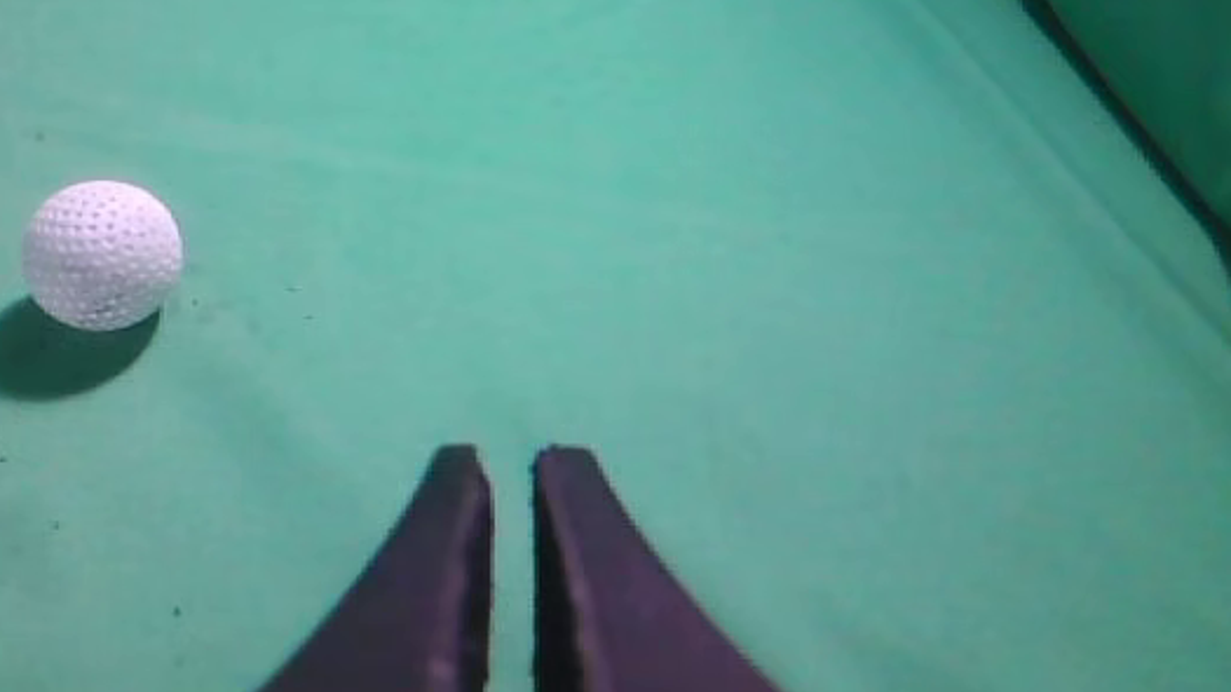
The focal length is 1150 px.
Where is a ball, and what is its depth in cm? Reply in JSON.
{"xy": [101, 254], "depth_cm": 28.5}
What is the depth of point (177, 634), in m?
0.25
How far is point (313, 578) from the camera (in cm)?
26.2
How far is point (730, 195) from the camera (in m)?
0.41
